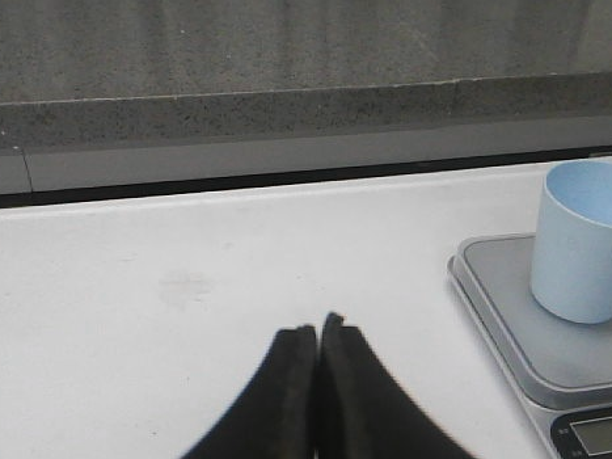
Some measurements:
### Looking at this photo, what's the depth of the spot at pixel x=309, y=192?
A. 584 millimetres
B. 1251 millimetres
A.

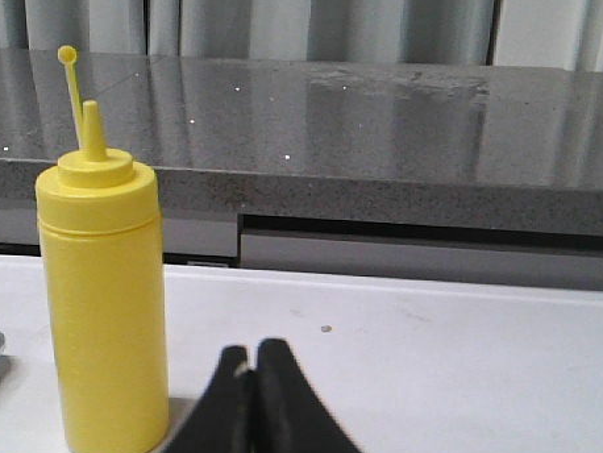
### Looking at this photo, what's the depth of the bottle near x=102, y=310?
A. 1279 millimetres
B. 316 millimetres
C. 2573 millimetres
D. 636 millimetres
B.

